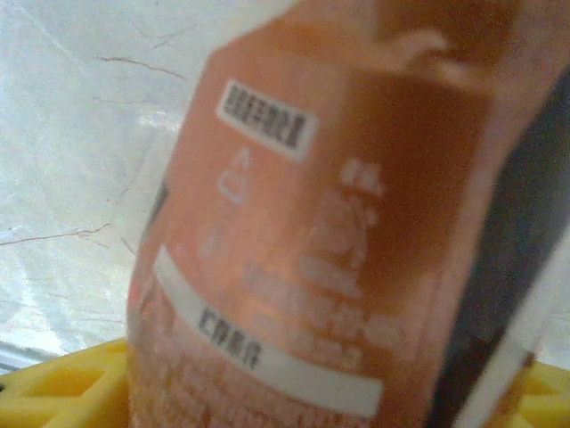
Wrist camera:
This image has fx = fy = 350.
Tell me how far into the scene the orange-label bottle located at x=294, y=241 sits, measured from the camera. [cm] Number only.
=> 4.8
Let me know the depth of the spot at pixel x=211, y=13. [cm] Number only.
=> 6.2
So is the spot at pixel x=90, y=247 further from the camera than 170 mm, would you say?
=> Nope
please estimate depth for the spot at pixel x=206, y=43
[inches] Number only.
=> 2.5
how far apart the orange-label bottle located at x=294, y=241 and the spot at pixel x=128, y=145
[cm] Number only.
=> 5.3
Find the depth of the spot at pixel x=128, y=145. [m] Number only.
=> 0.081
